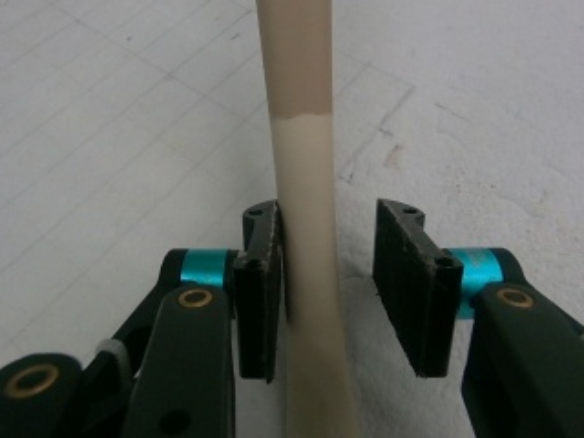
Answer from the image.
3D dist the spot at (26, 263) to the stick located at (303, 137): 9.2 centimetres.
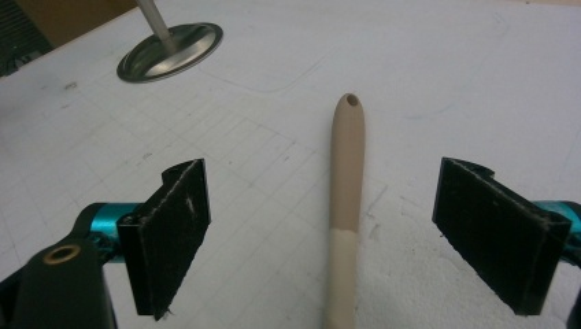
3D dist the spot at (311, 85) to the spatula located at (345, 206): 14.0 centimetres.
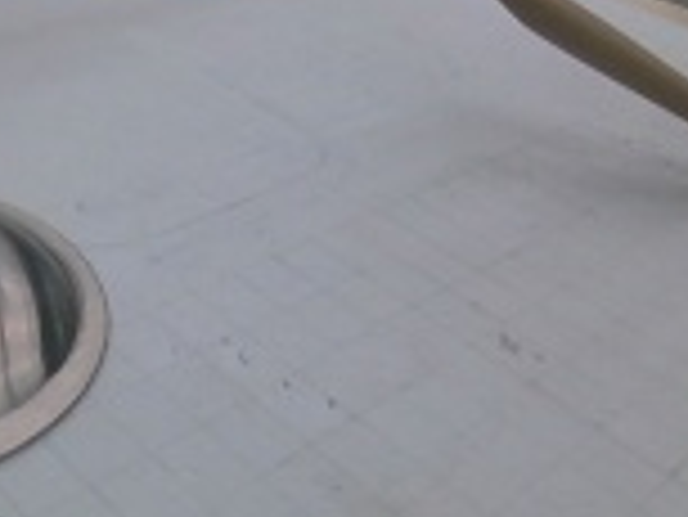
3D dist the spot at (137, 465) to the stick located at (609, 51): 29.7 centimetres.
